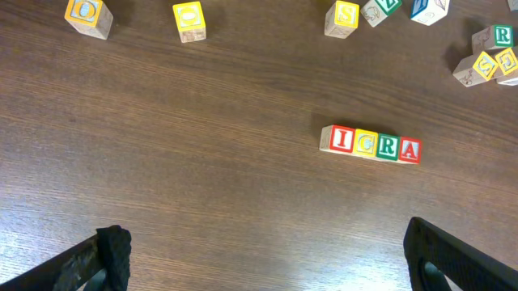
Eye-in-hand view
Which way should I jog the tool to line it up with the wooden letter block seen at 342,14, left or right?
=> Right
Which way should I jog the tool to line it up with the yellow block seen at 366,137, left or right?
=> Right
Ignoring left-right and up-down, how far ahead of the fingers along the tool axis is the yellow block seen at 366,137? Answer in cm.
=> 21.8 centimeters
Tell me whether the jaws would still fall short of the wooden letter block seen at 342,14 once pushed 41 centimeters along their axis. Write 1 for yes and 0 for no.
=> 0
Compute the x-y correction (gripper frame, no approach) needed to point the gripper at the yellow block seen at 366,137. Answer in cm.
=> 13.0 centimeters right / 5.8 centimeters down
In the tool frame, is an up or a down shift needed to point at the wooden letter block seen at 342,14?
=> Up
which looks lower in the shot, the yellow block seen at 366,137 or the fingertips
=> The fingertips
